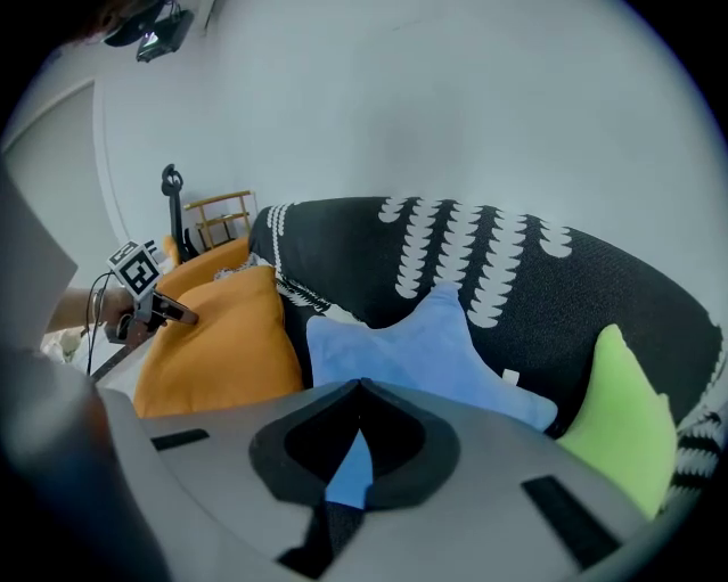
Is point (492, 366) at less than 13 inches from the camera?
Yep.

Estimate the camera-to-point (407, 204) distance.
Approx. 11.0 inches.

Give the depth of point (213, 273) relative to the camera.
Approx. 25.3 inches.

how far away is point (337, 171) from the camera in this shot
Approx. 15.3 inches.

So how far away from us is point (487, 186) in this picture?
Approx. 8.4 inches.

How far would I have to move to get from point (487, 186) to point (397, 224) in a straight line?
Approx. 6.3 inches.

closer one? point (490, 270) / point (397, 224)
Point (490, 270).

